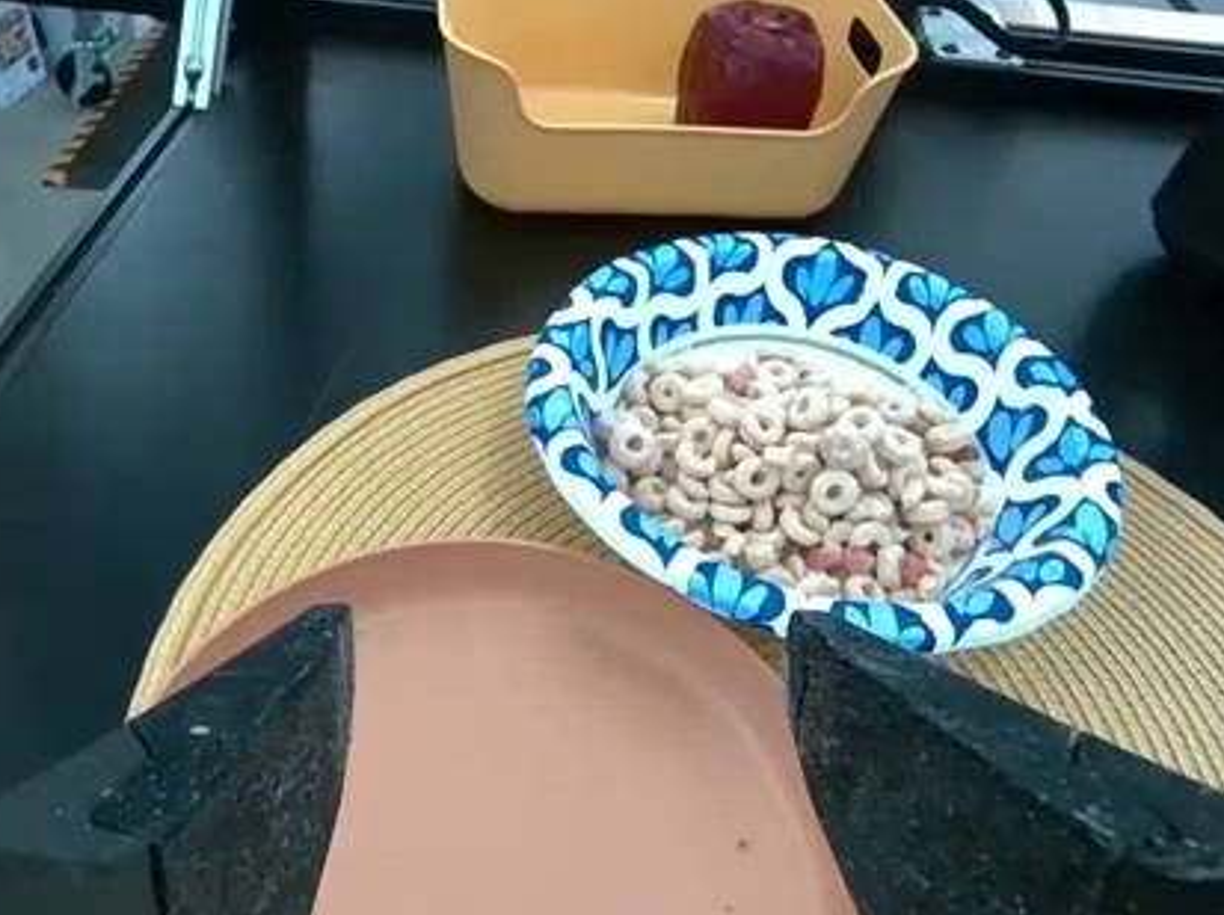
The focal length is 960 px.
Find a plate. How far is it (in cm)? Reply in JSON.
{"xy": [733, 288], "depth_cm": 36.2}
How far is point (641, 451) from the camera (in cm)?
31.0
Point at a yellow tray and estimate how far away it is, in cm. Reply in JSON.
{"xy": [570, 19], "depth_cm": 49.1}
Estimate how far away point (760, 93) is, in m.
0.418
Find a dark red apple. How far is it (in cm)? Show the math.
Position in the image: (754, 48)
Edge pixels: (679, 60), (821, 68)
Apparent size = sqrt((821 - 679)^2 + (68 - 60)^2) = 142 px
True size ≈ 6.2 cm
Depth = focal length * true size / apparent size = 960 * 6.2 / 142 = 41.9 cm
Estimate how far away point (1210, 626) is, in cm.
30.5
